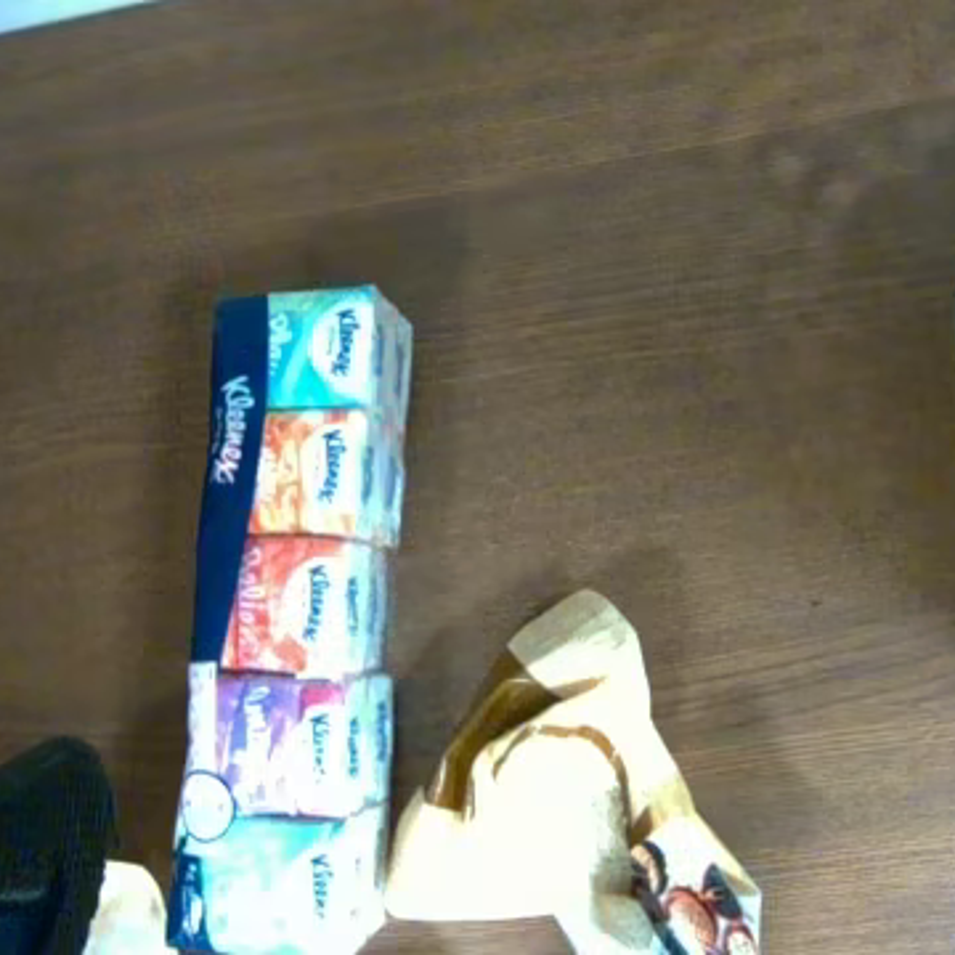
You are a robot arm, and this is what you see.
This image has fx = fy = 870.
Keeping the gripper fixed, to line up with it the multicolour tissue pack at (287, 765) would have to be pushed in this view to the right.
If the robot picked up the beige snack wrapper, it would carry it to the multicolour tissue pack by moving it to the left in the frame.
